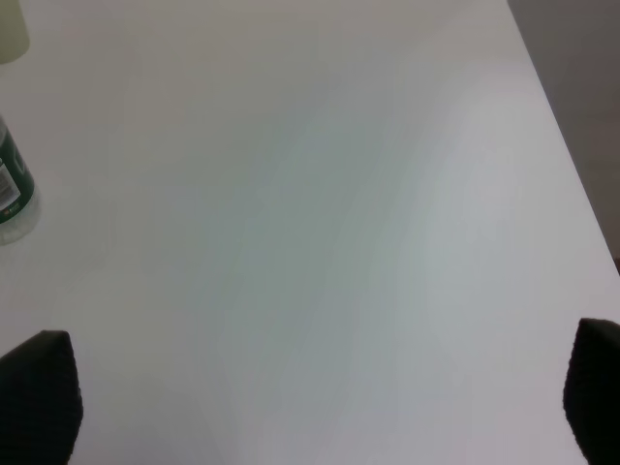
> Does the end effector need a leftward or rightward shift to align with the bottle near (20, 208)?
Left, judging by the image.
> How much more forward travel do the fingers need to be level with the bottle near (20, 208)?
Close to 27.7 centimetres.
